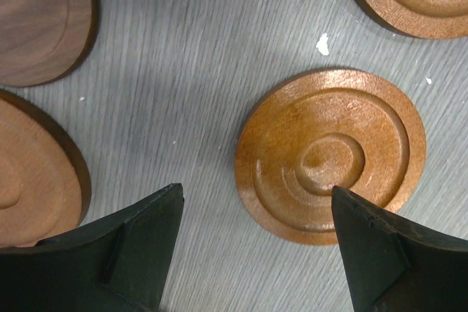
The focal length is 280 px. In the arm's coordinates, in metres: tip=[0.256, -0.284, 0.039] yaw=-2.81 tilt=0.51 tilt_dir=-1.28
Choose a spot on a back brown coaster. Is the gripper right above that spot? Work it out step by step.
Back brown coaster: pixel (41, 30)
Spot straight below the gripper: (256, 181)
Error right in the picture ≈ -0.101 m
Error up in the picture ≈ 0.079 m
Picture right, in the arm's axes = (cos(yaw), sin(yaw)) = (cos(-2.81), sin(-2.81)) = (-0.946, -0.326)
Picture up, in the arm's axes = (-sin(yaw), cos(yaw)) = (0.326, -0.946)
Move = error right × picture right + error up × picture up = -0.101 × (-0.946, -0.326) + 0.079 × (0.326, -0.946) = (0.121, -0.042) m
Goal = tip + move = (0.256, -0.284) + (0.121, -0.042) = (0.377, -0.326) m
Distance to move = √(0.121² + (-0.042)²) = 0.128 m
Lined up (within 0.02 m)? 0.128 ≥ 0.02, so no
